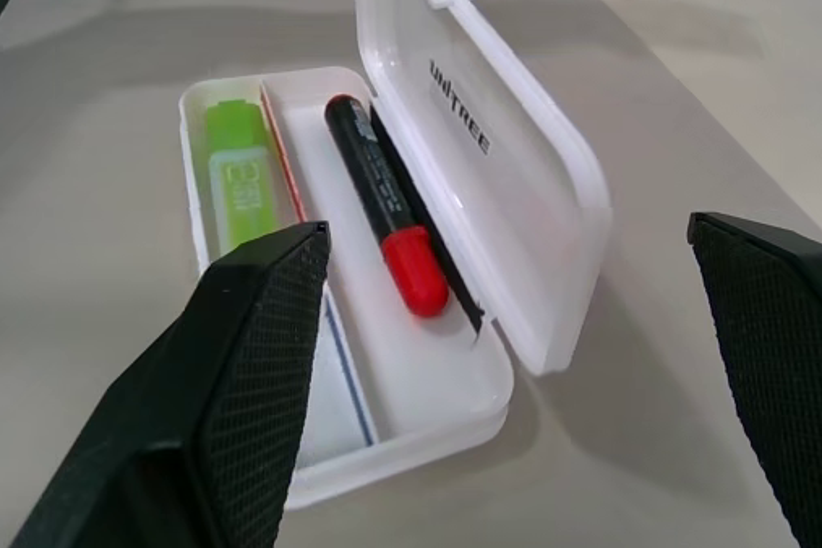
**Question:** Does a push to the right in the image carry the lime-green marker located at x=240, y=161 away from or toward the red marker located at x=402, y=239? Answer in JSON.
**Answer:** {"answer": "toward"}

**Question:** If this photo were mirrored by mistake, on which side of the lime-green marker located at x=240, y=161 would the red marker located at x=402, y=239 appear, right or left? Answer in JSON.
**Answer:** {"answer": "left"}

